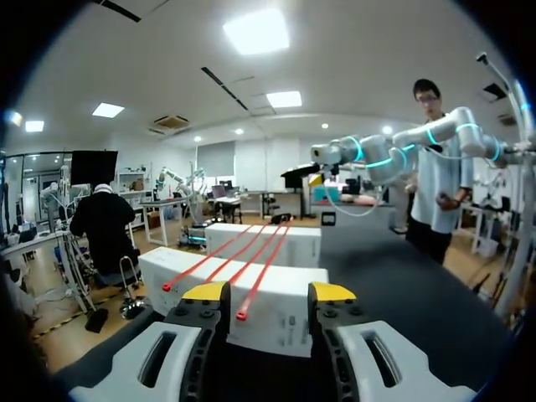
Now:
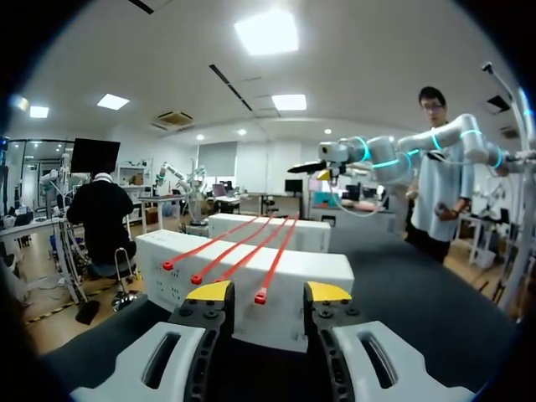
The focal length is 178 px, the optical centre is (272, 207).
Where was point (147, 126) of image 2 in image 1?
[144, 131]
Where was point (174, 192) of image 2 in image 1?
[175, 195]
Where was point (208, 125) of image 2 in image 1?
[205, 126]
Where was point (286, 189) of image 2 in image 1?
[287, 186]
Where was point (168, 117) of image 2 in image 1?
[164, 121]
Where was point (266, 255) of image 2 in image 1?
[252, 272]
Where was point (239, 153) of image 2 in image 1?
[237, 152]
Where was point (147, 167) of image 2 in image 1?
[147, 172]
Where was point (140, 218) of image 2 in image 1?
[142, 223]
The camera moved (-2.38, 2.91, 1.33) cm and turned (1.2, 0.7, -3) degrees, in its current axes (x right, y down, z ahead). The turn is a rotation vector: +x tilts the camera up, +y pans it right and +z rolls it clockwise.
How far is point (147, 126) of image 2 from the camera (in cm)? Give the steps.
Match in image 1: (144, 131)
Lens distortion: too large to triangulate
Depth by eye ≈ 344.2 cm
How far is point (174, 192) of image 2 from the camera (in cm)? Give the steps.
Match in image 1: (175, 195)
Lens distortion: too large to triangulate
Depth by eye ≈ 460.7 cm
